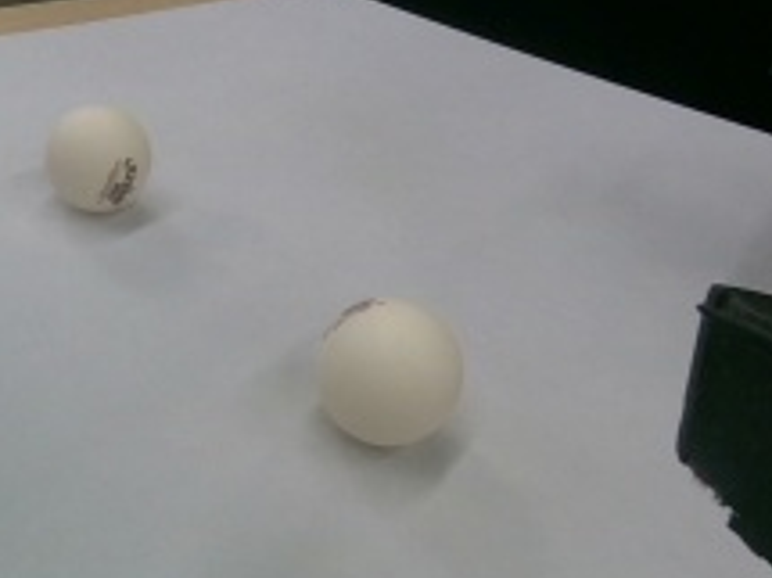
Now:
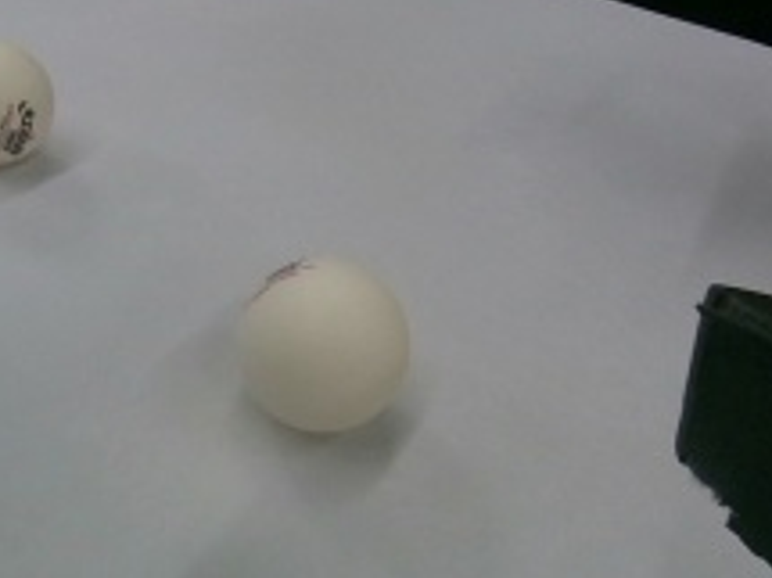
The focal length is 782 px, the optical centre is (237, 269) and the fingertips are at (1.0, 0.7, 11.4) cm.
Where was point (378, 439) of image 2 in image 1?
[434, 456]
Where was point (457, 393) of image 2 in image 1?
[504, 422]
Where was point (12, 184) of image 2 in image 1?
[113, 229]
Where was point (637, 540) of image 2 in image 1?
[668, 552]
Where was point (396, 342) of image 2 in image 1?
[453, 371]
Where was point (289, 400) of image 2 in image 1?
[357, 415]
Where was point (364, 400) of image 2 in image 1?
[423, 418]
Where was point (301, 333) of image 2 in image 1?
[370, 358]
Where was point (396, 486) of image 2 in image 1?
[449, 496]
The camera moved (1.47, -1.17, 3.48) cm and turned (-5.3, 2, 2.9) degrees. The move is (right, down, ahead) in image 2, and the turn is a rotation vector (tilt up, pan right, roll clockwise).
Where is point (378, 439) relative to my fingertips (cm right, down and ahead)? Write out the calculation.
Match in image 1: (434, 456)
Lens distortion: small
Corrected for the turn = (434, 456) rotated by (5.3, -2, -2.9) degrees = (409, 371)
Disparity in y = 371 − 439 = -68 px
Pixels from centre = 371 − 269 = 102 px
Depth = (focal length × move down − pixels from centre × move ahead) / disparity = (782 × (-1.17) − 102 × 3.48) / (-68) = (-914.94 − 354.96) / (-68) = -1269.9 / (-68) = 18.7 cm
Right of the camera = (x − centre x) × depth / focal length = (378 − 237) × 18.7 / 782 = 3.4 cm
Down from the camera = (y − centre y) × depth / focal length = (439 − 269) × 18.7 / 782 = 4.1 cm
From the fingertips = (right, down, depth) − fingertips = (3.4, 4.1, 18.7) − (1.0, 0.7, 11.4) = (2.4, 3.4, 7.3) cm
Would the fingertips close on that exact spot? no
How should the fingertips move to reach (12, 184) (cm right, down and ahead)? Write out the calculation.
Match in image 1: (113, 229)
Lens distortion: small
Corrected for the turn = (113, 229) rotated by (5.3, -2, -2.9) degrees = (80, 163)
Disparity in x = 80 − 12 = 68 px
Pixels from centre = 80 − 237 = -157 px
Depth = (focal length × move right − pixels from centre × move ahead) / disparity = (782 × 1.47 − (-157) × 3.48) / 68 = (1149.54 − (-546.36)) / 68 = 1695.9 / 68 = 24.9 cm
Right of the camera = (x − centre x) × depth / focal length = (12 − 237) × 24.9 / 782 = -7.2 cm
Down from the camera = (y − centre y) × depth / focal length = (184 − 269) × 24.9 / 782 = -2.7 cm
From the fingertips = (right, down, depth) − fingertips = (-7.2, -2.7, 24.9) − (1.0, 0.7, 11.4) = (-8.2, -3.4, 13.5) cm
Would the fingertips close on that exact spot? no
